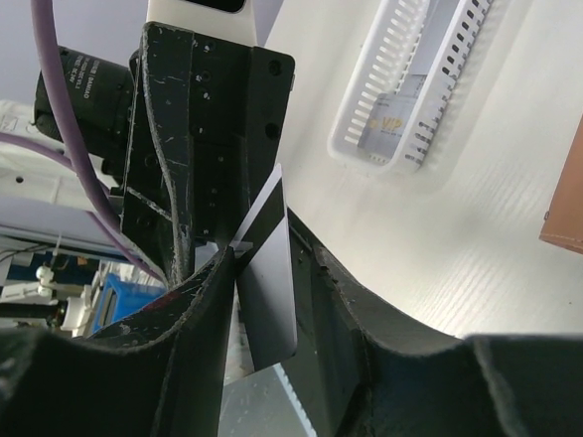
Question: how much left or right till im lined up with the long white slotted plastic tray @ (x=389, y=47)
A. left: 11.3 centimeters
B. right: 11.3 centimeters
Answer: B. right: 11.3 centimeters

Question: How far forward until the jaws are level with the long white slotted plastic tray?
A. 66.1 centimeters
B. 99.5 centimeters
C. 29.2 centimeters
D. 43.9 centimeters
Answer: C. 29.2 centimeters

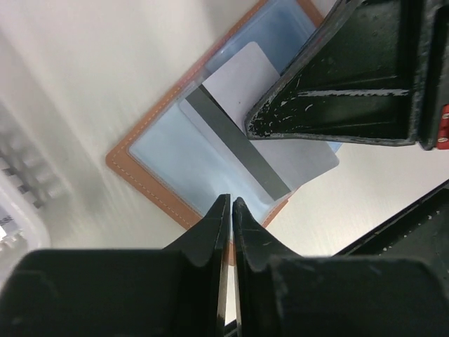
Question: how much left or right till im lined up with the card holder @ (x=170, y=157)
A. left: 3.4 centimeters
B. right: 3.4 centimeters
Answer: A. left: 3.4 centimeters

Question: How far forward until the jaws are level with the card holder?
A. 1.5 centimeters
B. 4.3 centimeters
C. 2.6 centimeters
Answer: C. 2.6 centimeters

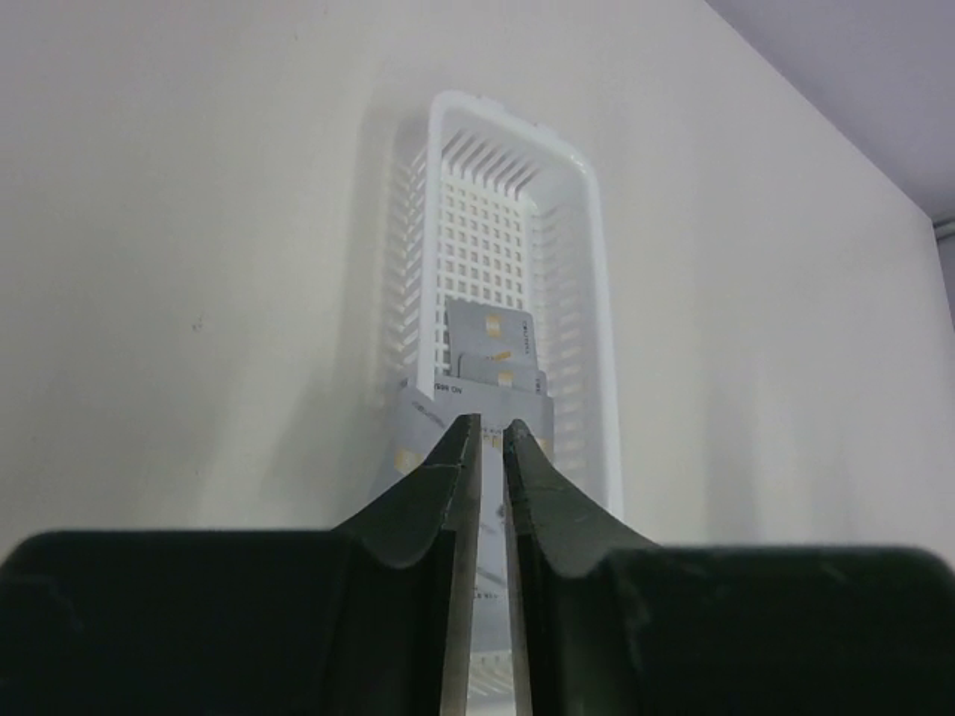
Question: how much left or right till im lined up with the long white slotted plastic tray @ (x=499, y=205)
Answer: right: 0.5 centimeters

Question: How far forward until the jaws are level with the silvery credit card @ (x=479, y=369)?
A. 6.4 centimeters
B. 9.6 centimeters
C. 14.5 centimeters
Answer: B. 9.6 centimeters

